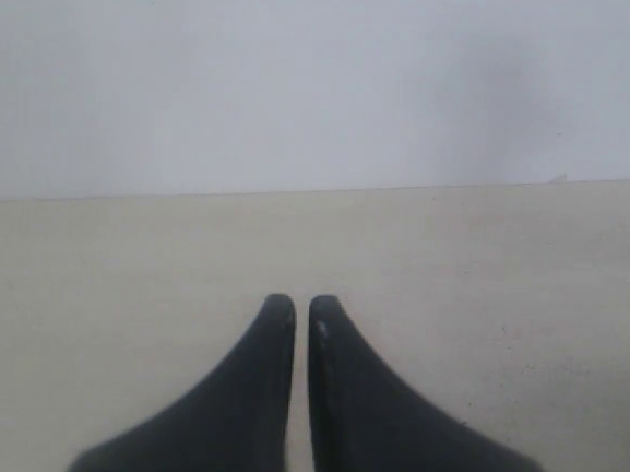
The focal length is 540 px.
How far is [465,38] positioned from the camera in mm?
568

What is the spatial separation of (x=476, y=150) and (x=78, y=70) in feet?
1.474

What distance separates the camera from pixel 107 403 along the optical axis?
36.6 cm

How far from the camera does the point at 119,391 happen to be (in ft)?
1.228

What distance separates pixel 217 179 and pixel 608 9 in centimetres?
46.2

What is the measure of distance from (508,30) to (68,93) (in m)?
0.469

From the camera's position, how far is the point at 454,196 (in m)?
0.646

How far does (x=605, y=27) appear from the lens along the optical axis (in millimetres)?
577

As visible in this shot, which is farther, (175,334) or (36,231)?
(36,231)

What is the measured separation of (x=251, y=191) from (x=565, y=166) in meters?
0.384

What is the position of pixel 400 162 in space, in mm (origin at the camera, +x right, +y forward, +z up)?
(101, 631, 87)

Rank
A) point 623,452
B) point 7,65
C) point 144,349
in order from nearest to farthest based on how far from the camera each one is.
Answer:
point 623,452
point 144,349
point 7,65

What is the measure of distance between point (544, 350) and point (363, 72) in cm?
33.0

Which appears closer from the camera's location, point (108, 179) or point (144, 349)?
point (144, 349)

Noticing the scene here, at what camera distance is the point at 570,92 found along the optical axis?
612mm

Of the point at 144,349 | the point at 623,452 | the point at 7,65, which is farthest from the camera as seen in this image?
the point at 7,65

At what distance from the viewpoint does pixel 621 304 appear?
459mm

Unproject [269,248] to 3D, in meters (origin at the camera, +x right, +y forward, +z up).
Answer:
(-0.046, 0.538, -0.012)

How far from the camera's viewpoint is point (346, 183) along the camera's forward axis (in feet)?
2.089

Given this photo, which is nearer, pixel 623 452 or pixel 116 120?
pixel 623 452

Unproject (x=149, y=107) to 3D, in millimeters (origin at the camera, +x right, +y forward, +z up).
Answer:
(-178, 570, 138)

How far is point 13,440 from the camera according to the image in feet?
1.127

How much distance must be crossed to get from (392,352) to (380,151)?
27.8 cm
